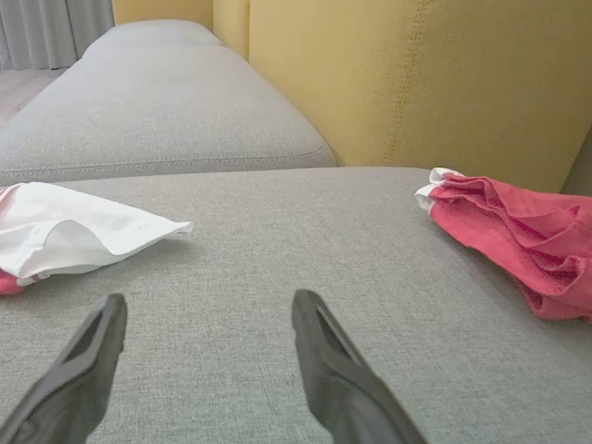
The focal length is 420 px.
Prompt: Work out which of point [292, 114] and point [466, 35] is closer to the camera.
Response: Point [466, 35]

Prompt: Work out which of point [48, 5] and point [332, 123] is closer to the camera.
Response: Point [332, 123]

Prompt: Work out which of point [313, 50] and point [131, 118] is closer to the camera.
Response: Point [131, 118]

